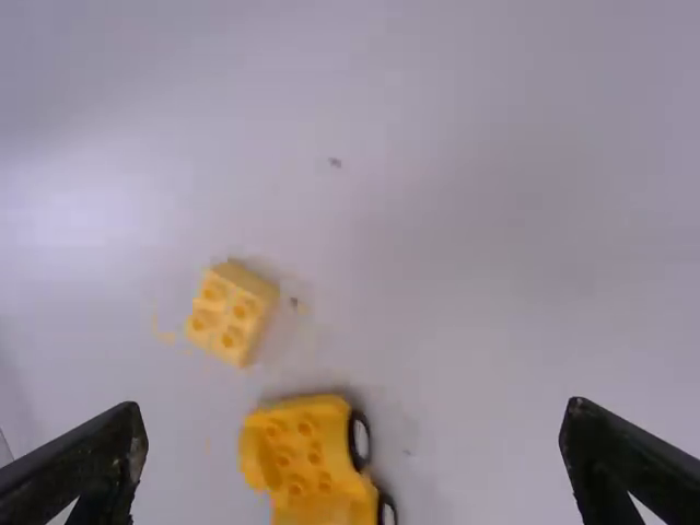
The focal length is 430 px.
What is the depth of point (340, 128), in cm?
18.1
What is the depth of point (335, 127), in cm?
18.1
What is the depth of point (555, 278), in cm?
17.6
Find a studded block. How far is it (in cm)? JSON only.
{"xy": [231, 313], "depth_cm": 19.0}
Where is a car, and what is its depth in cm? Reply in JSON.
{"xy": [310, 459], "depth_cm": 19.6}
